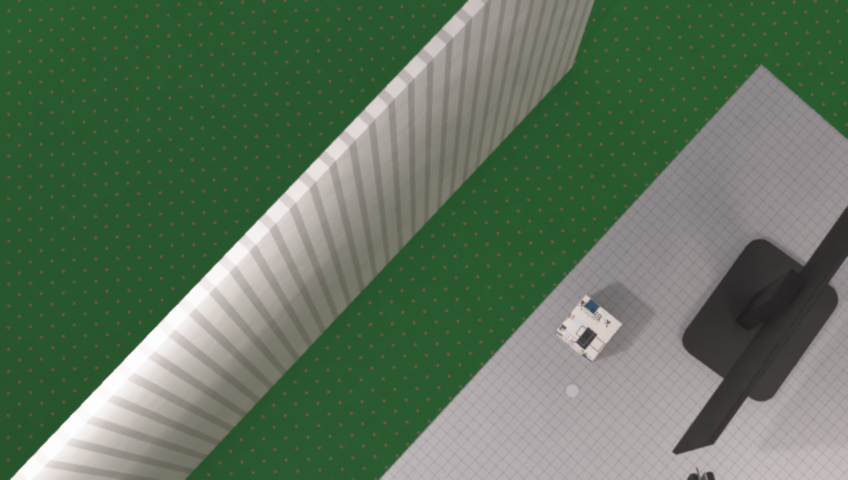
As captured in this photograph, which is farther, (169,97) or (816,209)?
(169,97)

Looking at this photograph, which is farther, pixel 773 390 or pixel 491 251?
pixel 491 251

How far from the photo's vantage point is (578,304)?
2628mm

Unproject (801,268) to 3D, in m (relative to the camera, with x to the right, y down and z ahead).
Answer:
(0.597, 0.045, 2.695)

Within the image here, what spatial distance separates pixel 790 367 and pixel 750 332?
8.2 centimetres

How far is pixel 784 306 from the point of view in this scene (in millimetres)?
2412

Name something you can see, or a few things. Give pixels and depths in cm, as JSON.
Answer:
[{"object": "box", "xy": [588, 328], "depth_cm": 262.2}]

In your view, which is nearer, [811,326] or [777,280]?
[777,280]

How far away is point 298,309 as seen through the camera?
3.028 m

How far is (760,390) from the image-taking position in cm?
266.2

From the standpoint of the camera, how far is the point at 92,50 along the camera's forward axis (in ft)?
11.911

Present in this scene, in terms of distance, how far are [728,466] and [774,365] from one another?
0.570ft

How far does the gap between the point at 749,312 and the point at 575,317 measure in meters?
0.264

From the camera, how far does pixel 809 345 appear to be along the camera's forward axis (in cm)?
267.6

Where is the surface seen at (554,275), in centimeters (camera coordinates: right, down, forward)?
(27.2, 7.4, 355.3)

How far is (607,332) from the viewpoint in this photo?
2621mm

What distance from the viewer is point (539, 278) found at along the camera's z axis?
3552 mm

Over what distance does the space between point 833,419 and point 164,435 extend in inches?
43.02
